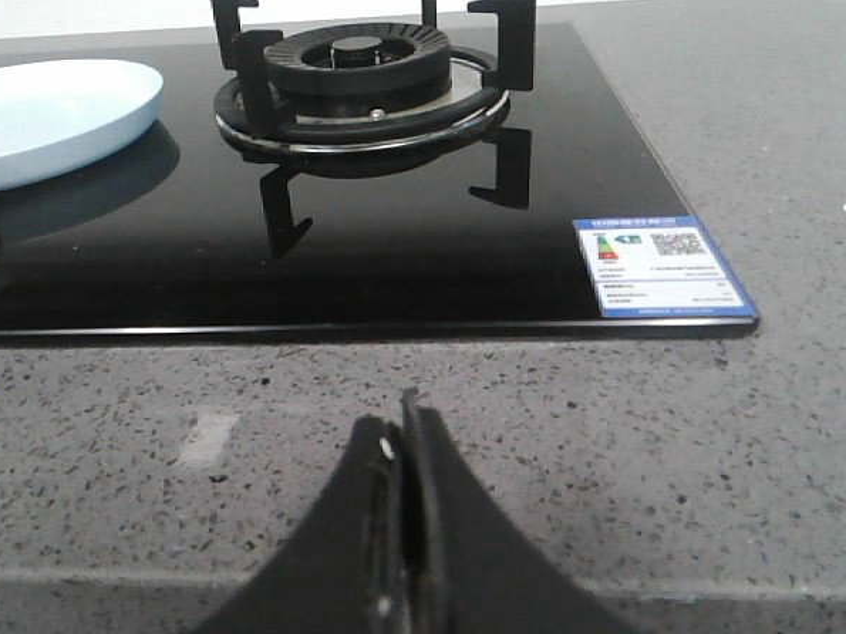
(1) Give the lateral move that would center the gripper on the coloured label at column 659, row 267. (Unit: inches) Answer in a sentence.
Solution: The lateral offset of the coloured label at column 659, row 267 from the gripper fingertips is 3.6 inches to the right.
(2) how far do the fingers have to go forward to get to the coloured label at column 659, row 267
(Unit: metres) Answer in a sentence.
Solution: Along where the gripper points, the separation between its tips and the coloured label at column 659, row 267 is 0.134 metres.
